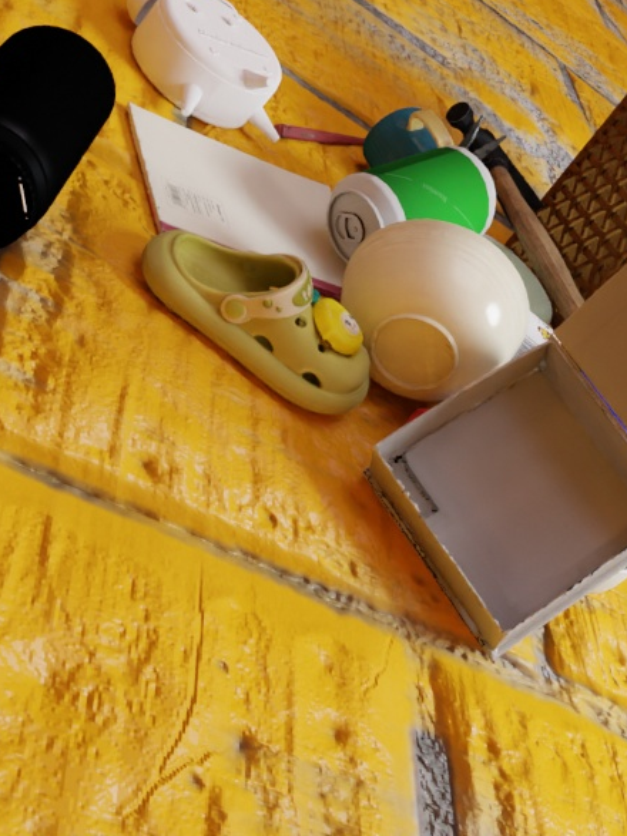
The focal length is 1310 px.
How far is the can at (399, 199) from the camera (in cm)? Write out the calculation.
Opposite edges: (326, 217), (495, 184)
Actual size parallel to the image plane: about 14.8 cm
Apparent size = sqrt((495 - 326)^2 + (217 - 184)^2) = 172 px
Distance = focal length * actual size / apparent size = 1310 * 14.8 / 172 = 112.7 cm
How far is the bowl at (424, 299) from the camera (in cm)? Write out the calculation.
Opposite edges: (340, 301), (529, 301)
Actual size parallel to the image plane: about 14.5 cm
Apparent size = 529 - 340 = 189 px
Distance = focal length * actual size / apparent size = 1310 * 14.5 / 189 = 100.5 cm
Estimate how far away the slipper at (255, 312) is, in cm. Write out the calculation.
Opposite edges: (158, 233), (365, 396)
Actual size parallel to the image plane: about 18.9 cm
Apparent size = sqrt((365 - 158)^2 + (396 - 233)^2) = 263 px
Distance = focal length * actual size / apparent size = 1310 * 18.9 / 263 = 94.1 cm
